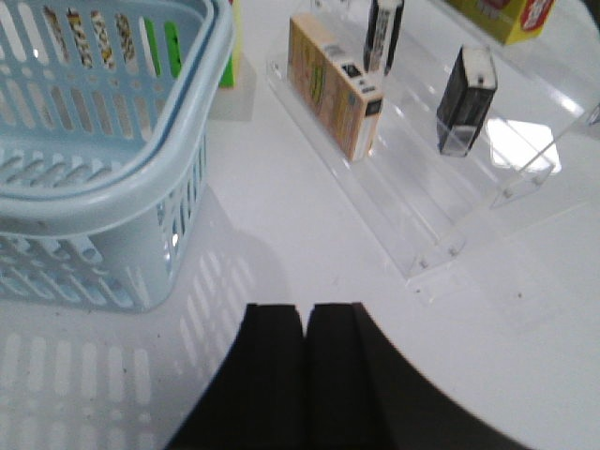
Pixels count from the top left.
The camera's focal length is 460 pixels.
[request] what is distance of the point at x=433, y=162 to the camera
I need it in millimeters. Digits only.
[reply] 491
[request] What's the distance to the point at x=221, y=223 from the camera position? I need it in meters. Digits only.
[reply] 0.426
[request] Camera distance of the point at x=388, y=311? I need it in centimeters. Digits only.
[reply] 38.3
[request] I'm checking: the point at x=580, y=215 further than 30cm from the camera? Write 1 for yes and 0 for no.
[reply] 1
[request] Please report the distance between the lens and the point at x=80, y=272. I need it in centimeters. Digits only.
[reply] 29.5
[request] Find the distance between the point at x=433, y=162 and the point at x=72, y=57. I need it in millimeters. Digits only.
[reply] 355
